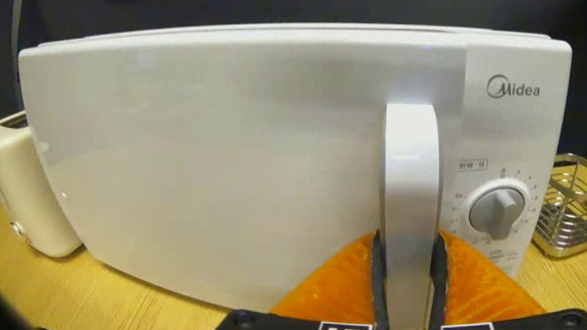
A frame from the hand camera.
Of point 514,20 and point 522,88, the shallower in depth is point 522,88.
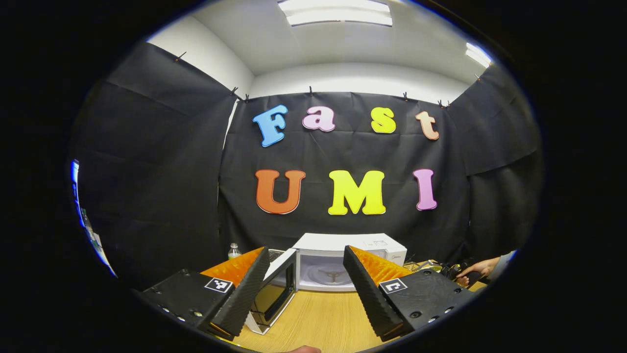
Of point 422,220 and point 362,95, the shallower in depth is point 422,220.
